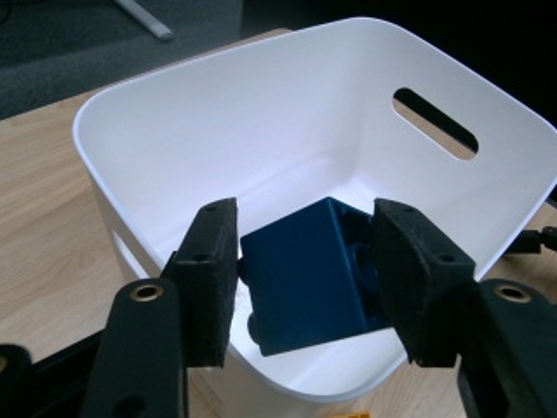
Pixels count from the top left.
How far from the camera would you say the white bin seen at <317, 112> is? -> 13.3 inches.
I want to know how far the surface at <56, 300> is from the camera. -> 10.3 inches.
How far into the scene is the surface at <147, 201>, counting from the camera? -> 10.2 inches.
Do you think the surface at <211, 37> or the surface at <248, 114> is closer to the camera? -> The surface at <248, 114>.
depth of the surface at <528, 213> -> 7.6 inches.
What's the z-distance of the surface at <463, 234> from the camera? -> 11.9 inches.
What depth does the camera see the surface at <498, 255> at? -> 6.6 inches.
